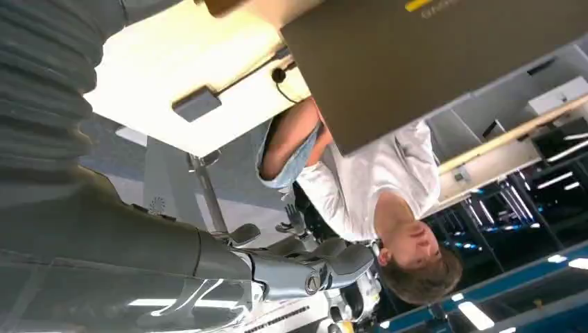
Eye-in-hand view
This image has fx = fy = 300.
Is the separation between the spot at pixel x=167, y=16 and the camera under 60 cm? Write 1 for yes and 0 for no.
1

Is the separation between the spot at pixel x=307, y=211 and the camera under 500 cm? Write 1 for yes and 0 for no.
1

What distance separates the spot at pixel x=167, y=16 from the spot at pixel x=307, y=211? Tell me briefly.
Going straight from the spot at pixel x=167, y=16 to the spot at pixel x=307, y=211 covers 1.76 m.

